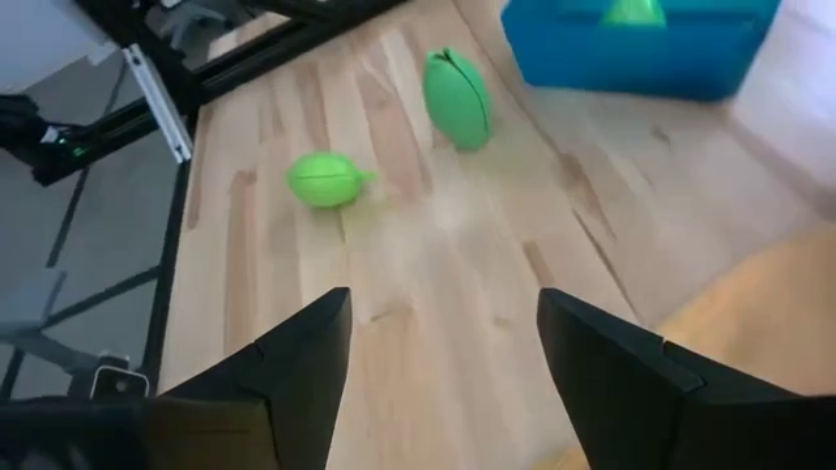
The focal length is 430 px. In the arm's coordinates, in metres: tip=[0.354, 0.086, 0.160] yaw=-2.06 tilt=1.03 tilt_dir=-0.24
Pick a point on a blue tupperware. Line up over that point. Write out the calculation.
Blue tupperware: pixel (686, 59)
Where the gripper would land: (548, 432)
Gap right in the picture ≈ 0.138 m
Gap up in the picture ≈ 0.220 m
Picture right, in the arm's axes = (cos(yaw), sin(yaw)) = (cos(-2.06), sin(-2.06)) = (-0.470, -0.883)
Picture up, in the arm's axes = (-sin(yaw), cos(yaw)) = (0.883, -0.470)
Move = gap right × picture right + gap up × picture up = 0.138 × (-0.470, -0.883) + 0.220 × (0.883, -0.470) = (0.129, -0.225) m
Goal = tip + move = (0.354, 0.086) + (0.129, -0.225) = (0.483, -0.139) m
Distance to move = √(0.129² + (-0.225)²) = 0.259 m
Already lined up (within 0.02 m)? 0.259 ≥ 0.02, so no
